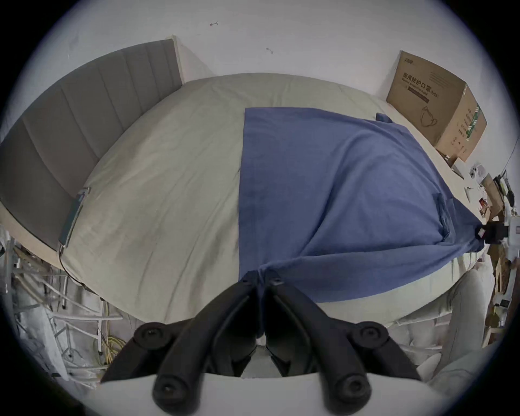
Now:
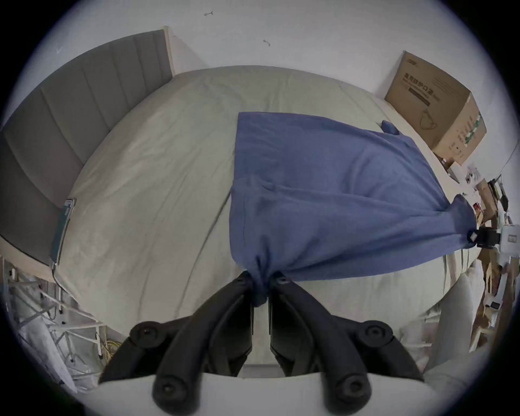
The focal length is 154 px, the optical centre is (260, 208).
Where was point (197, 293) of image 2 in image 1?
[201, 259]
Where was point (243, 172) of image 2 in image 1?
[249, 157]
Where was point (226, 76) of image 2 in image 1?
[232, 82]
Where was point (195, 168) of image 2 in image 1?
[206, 155]
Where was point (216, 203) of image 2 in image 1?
[224, 182]
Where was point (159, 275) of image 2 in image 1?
[167, 245]
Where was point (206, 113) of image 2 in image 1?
[215, 113]
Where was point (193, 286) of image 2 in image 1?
[198, 253]
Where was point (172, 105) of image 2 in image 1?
[184, 107]
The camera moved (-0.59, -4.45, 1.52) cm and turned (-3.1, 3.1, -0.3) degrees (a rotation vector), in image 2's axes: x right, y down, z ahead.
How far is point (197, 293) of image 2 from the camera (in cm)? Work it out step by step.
Same point in image 1: (201, 259)
Lens distortion: too large to triangulate
Depth ≈ 14.5 cm
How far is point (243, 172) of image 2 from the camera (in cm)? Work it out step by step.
Same point in image 1: (249, 157)
Lens distortion: small
With the camera's turn undone = (249, 157) rotated by (3.1, -3.1, 0.3) degrees = (241, 147)
Shift in y = 147 − 172 = -25 px
Pixels from centre = 147 − 208 = -61 px
Depth = (focal length × move down − pixels from centre × move ahead) ÷ shift = (154 × (-4.45) − (-61) × 1.52) ÷ (-25) = (-685.3 − (-92.72)) ÷ (-25) = -592.58 ÷ (-25) = 23.7 cm
